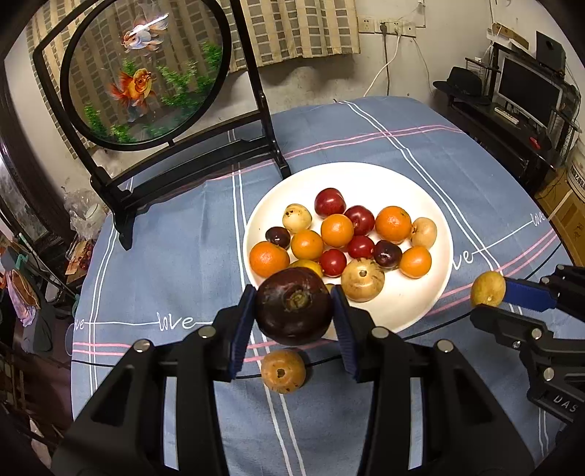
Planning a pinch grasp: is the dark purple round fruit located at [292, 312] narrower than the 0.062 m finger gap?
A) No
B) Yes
B
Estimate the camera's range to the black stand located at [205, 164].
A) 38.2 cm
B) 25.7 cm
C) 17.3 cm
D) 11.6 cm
A
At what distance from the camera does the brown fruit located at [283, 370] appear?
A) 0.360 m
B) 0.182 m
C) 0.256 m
B
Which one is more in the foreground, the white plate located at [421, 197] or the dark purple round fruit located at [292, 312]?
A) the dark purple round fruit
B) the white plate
A
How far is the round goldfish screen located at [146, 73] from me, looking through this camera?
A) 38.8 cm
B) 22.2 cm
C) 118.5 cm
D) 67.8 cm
B
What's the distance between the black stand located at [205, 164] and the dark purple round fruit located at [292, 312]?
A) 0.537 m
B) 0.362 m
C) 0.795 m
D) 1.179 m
B
